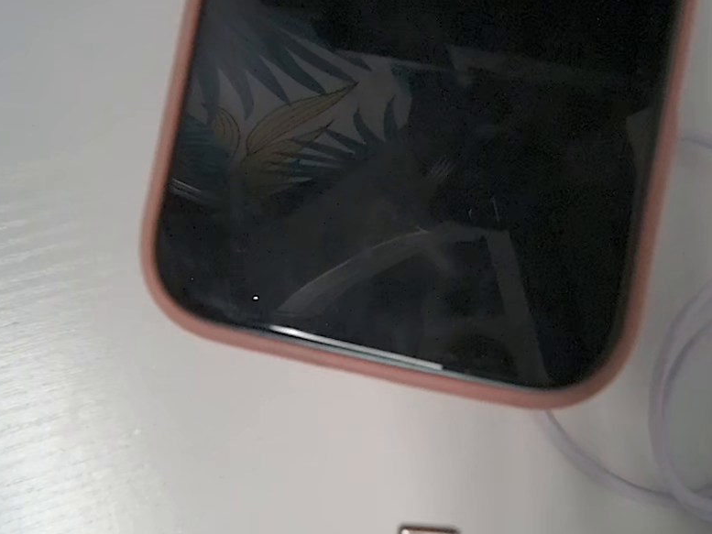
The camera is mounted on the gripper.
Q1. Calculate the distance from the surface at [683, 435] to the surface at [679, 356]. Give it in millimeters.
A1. roughly 25 mm

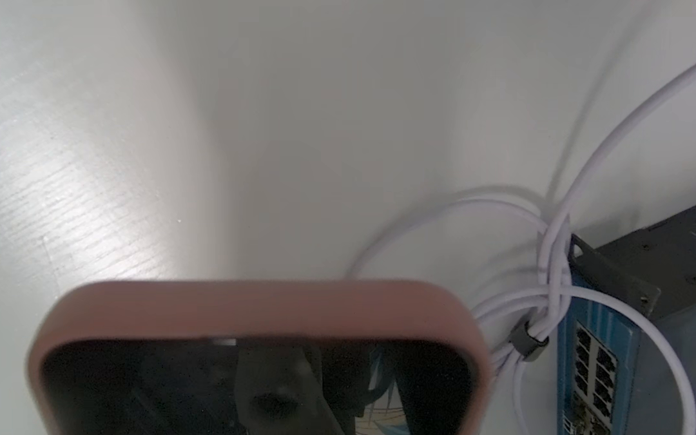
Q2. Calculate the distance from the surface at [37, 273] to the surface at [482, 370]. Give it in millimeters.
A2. roughly 159 mm

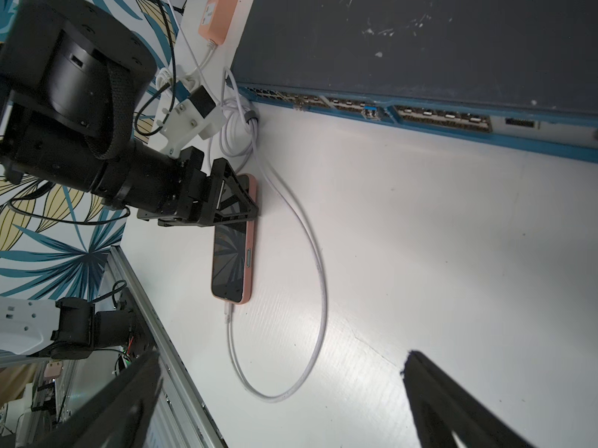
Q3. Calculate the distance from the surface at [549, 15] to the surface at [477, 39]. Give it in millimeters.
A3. roughly 28 mm

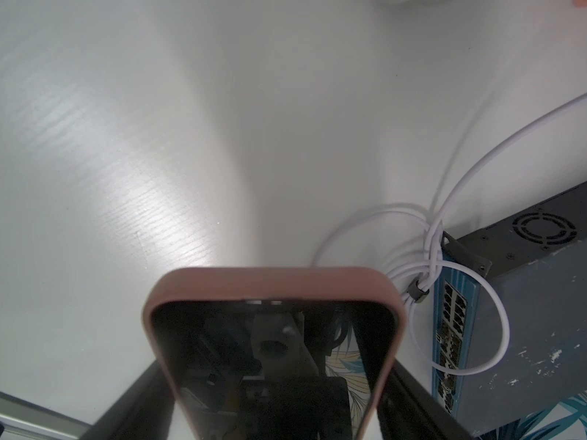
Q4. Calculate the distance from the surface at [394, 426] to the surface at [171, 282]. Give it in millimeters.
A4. roughly 82 mm

